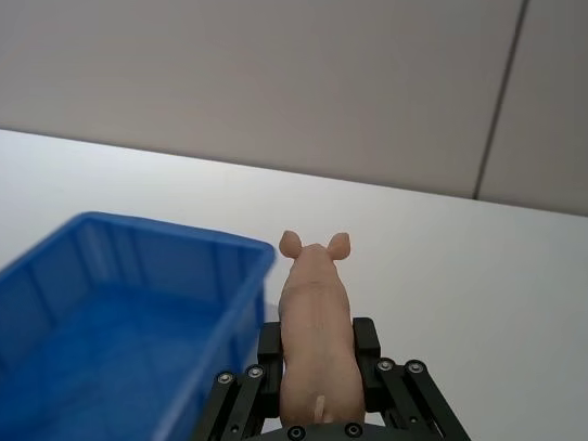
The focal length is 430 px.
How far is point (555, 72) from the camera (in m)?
0.431
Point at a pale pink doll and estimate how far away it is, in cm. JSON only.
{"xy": [316, 310], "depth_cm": 16.4}
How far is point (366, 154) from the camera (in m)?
0.540
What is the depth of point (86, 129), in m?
0.641
